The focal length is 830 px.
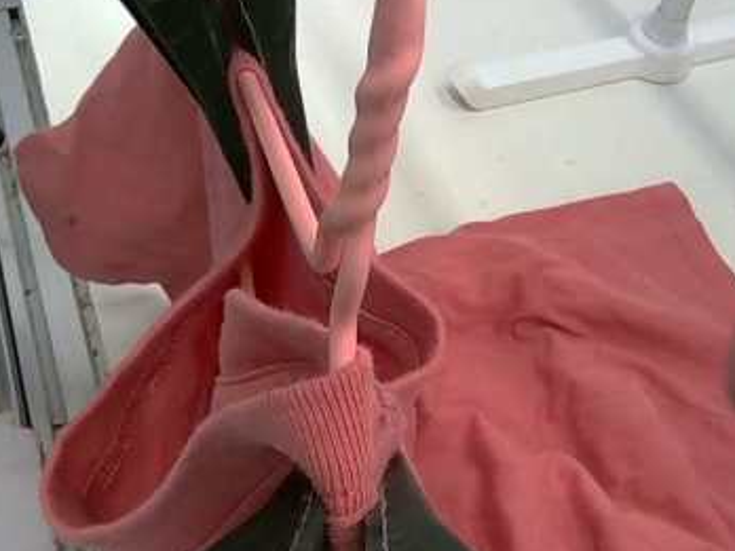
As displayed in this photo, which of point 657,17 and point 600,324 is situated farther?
point 657,17

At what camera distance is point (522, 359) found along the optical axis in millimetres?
482

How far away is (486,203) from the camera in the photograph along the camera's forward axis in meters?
0.577

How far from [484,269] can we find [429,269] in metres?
0.033

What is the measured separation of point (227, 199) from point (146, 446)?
0.223 feet

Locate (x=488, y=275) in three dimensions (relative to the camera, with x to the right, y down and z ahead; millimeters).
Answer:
(73, 1, 501)

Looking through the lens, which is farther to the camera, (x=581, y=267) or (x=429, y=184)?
(x=429, y=184)

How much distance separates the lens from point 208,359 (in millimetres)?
215

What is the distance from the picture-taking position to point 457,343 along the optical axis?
0.486 metres

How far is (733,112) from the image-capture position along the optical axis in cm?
65.4

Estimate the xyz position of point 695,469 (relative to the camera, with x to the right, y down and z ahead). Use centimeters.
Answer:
(17.3, 10.2, 42.2)

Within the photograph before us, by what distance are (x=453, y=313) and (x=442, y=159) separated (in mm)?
152

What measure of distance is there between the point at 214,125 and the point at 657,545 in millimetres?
292

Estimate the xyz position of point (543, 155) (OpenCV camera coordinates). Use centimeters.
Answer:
(12.9, -8.7, 61.2)

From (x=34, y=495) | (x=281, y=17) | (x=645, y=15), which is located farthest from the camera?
(x=645, y=15)

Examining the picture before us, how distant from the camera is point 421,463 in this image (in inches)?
16.97

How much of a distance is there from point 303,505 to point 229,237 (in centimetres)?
12.2

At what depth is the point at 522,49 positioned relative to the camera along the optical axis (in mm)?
691

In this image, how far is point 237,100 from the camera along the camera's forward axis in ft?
0.667

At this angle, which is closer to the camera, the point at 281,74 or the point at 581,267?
the point at 281,74

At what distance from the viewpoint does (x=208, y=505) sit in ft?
0.474

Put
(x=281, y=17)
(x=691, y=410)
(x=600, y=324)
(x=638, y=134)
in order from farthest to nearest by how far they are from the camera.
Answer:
(x=638, y=134) > (x=600, y=324) > (x=691, y=410) > (x=281, y=17)

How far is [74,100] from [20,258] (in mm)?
146
